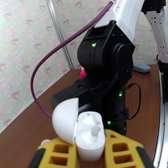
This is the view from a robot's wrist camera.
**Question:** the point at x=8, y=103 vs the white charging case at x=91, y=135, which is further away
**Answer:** The point at x=8, y=103.

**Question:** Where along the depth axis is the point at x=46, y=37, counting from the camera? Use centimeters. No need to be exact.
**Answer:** 86 cm.

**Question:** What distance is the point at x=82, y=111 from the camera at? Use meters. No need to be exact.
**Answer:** 0.15 m.

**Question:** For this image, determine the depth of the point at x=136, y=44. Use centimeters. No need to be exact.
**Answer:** 68 cm.

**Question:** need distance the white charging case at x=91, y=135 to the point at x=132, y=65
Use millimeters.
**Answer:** 121 mm.

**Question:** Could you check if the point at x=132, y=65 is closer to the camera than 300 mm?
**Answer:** Yes.

